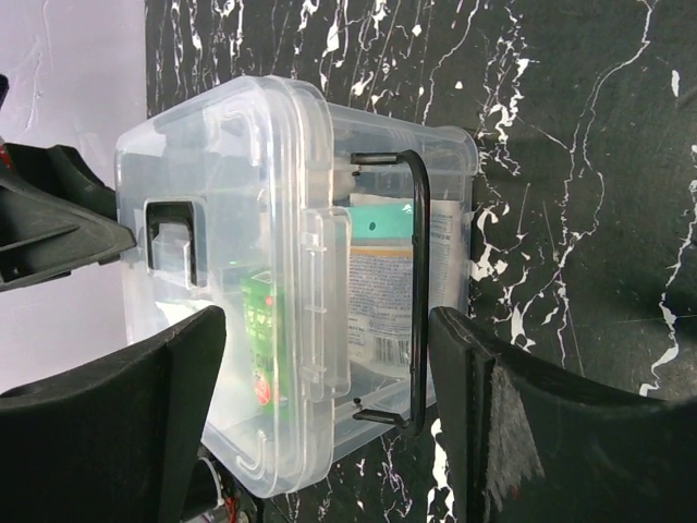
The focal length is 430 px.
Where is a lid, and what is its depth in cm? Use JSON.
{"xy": [223, 179], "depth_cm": 17.9}
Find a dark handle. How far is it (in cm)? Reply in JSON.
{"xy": [407, 157], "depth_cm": 15.5}
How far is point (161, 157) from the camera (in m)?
0.23
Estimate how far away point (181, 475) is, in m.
0.11
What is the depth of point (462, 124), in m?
0.24
